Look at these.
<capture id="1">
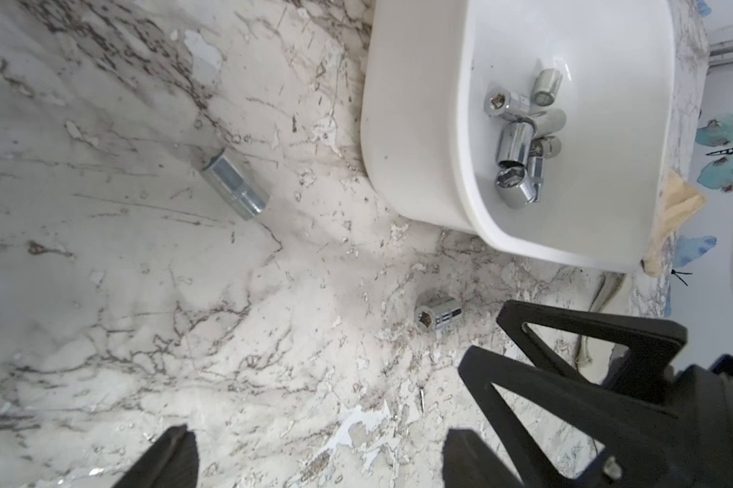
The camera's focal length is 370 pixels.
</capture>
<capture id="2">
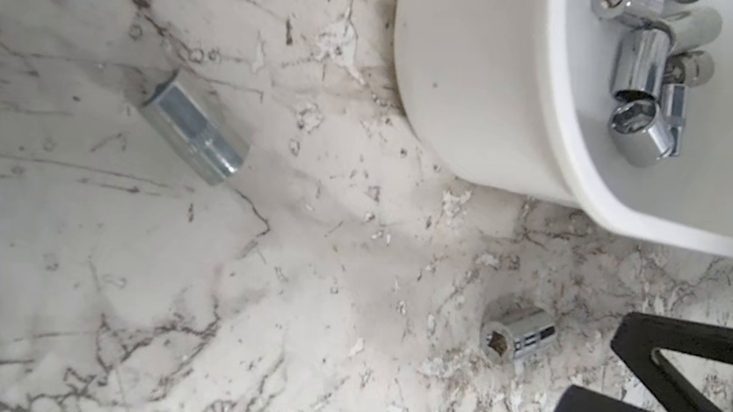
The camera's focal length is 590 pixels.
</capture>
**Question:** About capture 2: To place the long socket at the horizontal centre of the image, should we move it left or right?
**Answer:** right

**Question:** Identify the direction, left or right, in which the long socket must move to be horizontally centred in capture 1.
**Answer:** right

